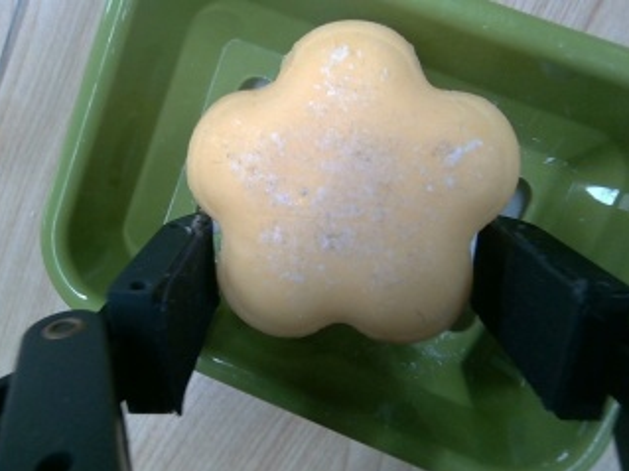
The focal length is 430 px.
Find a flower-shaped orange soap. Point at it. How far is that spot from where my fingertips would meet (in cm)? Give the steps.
Where the fingertips would meet: at (340, 244), depth ≈ 11.2 cm
Flower-shaped orange soap: at (351, 168), depth ≈ 6.8 cm
Forward = object depth - fingertip depth = 6.8 - 11.2 = -4.4 cm
Right of the fingertips ≈ -0.2 cm
Down from the fingertips ≈ -1.3 cm
Distance = √(forward² + right² + down²) = √((-4.4)² + (-0.2)² + (-1.3)²) = 4.6 cm
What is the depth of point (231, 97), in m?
0.075
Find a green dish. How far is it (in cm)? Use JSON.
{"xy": [614, 113], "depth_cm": 8.6}
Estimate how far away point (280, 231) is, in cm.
7.0
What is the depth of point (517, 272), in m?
0.074
